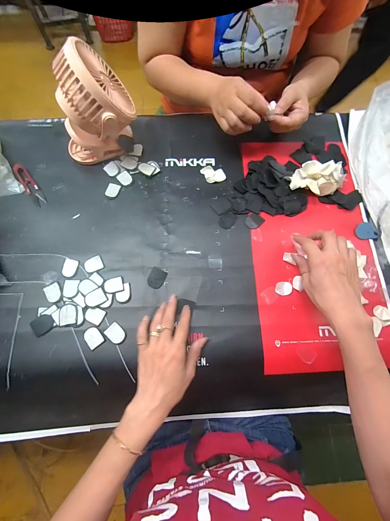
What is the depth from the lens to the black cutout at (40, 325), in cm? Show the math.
Opposite edges: (32, 331), (53, 318)
Real size across the view: about 3.9 cm
Apparent size = sqrt((53 - 32)^2 + (331 - 318)^2) = 25 px
Focal length: about 230 px
Distance from the camera = focal length * real size / apparent size = 230 * 3.9 / 25 = 35.9 cm
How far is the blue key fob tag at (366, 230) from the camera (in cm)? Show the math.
Opposite edges: (354, 232), (378, 232)
Real size across the view: about 4.5 cm
Apparent size = 378 - 354 = 24 px
Distance from the camera = focal length * real size / apparent size = 230 * 4.5 / 24 = 43.1 cm
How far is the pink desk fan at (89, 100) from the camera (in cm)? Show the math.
Opposite edges: (70, 36), (102, 162)
Real size across the view: about 22.4 cm
Apparent size = sqrt((102 - 70)^2 + (162 - 36)^2) = 130 px
Distance from the camera = focal length * real size / apparent size = 230 * 22.4 / 130 = 39.6 cm
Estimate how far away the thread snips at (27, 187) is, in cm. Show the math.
Opposite edges: (15, 164), (44, 204)
Real size across the view: about 9.4 cm
Apparent size = sqrt((44 - 15)^2 + (204 - 164)^2) = 49 px
Distance from the camera = focal length * real size / apparent size = 230 * 9.4 / 49 = 44.1 cm
